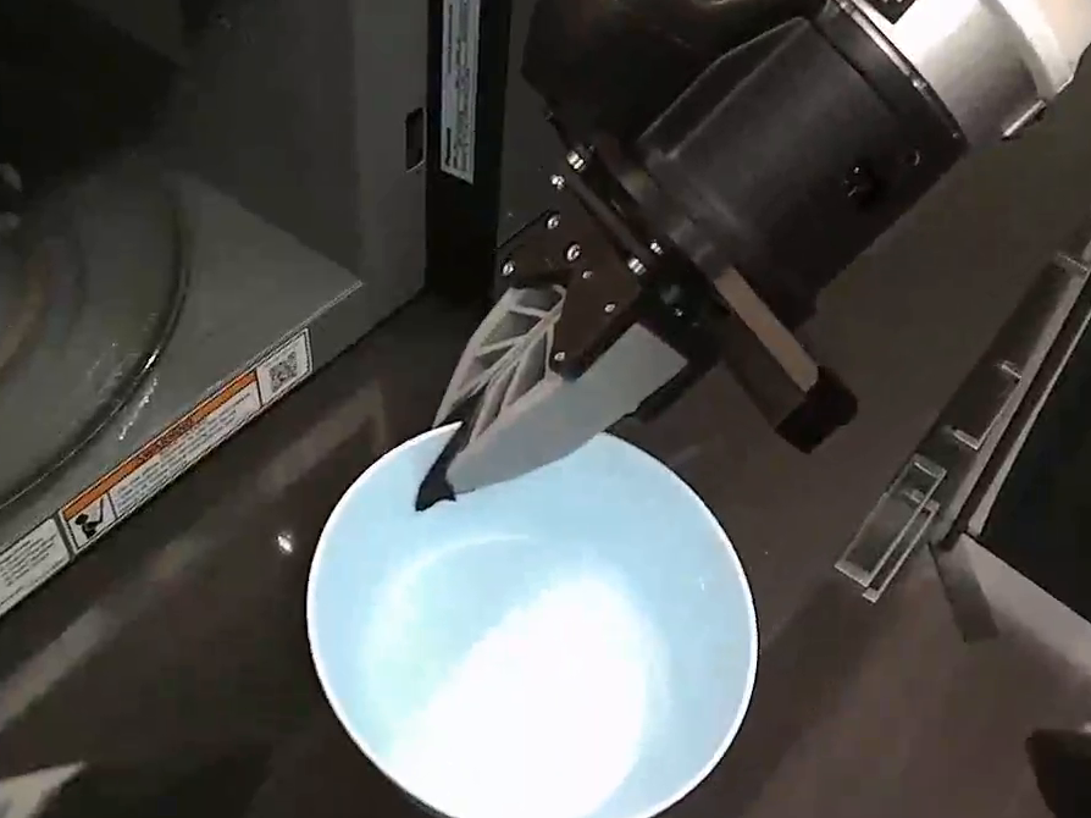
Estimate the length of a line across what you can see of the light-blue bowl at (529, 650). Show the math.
Real size ≈ 12.1 cm
Opposite edges: (307, 625), (756, 645)
Size in the image = √((756 - 307)² + (645 - 625)²) = 449 px
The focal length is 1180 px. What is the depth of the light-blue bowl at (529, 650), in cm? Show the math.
Distance = focal length · real size / size in the image = 1180 · 12.1 / 449 = 31.8 cm
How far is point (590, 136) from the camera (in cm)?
28.6
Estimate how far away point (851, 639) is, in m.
1.494
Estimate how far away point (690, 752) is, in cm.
31.2
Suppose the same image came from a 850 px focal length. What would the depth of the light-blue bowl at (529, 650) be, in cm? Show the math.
Distance = focal length · real size / size in the image = 850 · 12.1 / 449 = 22.9 cm
